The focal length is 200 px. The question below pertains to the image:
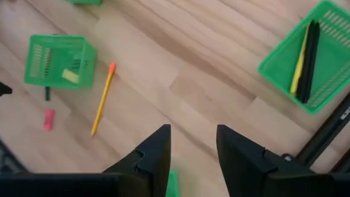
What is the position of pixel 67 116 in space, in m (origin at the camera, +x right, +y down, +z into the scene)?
(-0.261, 0.045, 0.476)

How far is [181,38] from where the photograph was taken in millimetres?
417

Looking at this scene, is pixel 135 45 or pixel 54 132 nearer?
pixel 135 45

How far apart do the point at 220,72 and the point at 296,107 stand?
0.152 metres

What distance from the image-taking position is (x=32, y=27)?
0.524 meters

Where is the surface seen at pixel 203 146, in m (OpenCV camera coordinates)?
(0.057, 0.096, 0.389)

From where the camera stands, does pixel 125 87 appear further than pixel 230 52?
Yes

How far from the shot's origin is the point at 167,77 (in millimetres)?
419

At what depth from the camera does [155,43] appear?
1.415 ft

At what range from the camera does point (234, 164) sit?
8.1cm

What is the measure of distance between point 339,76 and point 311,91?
4.7 cm

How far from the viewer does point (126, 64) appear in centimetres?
44.6

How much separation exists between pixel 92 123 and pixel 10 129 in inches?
9.93

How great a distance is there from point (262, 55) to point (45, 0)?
561mm

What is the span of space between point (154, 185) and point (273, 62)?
36.9 cm

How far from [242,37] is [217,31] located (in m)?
0.051

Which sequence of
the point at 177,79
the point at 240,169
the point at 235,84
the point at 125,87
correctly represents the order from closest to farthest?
the point at 240,169 → the point at 235,84 → the point at 177,79 → the point at 125,87

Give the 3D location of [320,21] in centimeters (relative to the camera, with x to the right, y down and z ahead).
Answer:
(25.0, -13.2, 33.0)

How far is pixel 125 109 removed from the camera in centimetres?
43.8

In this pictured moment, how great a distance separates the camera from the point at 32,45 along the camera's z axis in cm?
45.2

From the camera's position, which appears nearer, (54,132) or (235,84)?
(235,84)

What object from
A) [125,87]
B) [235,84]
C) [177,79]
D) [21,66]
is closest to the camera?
[235,84]

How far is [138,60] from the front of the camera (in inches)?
17.27
